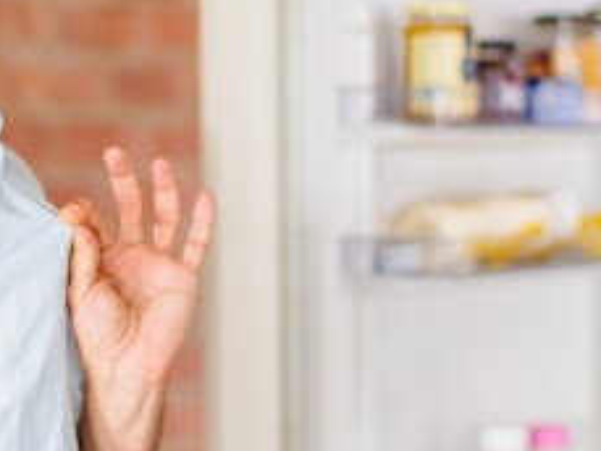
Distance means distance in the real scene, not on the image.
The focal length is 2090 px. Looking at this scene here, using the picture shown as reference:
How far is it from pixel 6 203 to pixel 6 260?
0.21 feet

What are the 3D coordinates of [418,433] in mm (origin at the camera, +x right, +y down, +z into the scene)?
(142, 252, 2535)

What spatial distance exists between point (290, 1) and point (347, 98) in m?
0.13

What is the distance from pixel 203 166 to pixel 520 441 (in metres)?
0.57

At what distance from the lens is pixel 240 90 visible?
2326 mm

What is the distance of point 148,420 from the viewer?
1814mm

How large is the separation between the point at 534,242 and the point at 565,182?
0.25 meters

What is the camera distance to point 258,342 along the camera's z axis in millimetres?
2346

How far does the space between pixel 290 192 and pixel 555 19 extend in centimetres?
48

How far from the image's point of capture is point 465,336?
2.62m

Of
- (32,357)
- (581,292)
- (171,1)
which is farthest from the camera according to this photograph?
(581,292)

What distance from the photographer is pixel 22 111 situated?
6.67 feet

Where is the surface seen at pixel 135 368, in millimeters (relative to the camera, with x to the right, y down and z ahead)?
(-142, 123, 1796)

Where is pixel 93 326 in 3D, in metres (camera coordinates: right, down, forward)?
(-0.18, 0.09, 1.78)

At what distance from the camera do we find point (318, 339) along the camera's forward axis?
2.38 metres

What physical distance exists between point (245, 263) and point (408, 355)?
0.29 m

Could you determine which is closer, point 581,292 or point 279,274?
point 279,274

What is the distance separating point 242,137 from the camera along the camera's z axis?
233cm

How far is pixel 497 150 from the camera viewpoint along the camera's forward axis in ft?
8.73

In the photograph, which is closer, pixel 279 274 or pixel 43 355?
pixel 43 355

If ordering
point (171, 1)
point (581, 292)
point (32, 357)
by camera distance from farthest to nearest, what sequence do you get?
point (581, 292), point (171, 1), point (32, 357)

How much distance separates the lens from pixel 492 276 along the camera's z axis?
241 cm
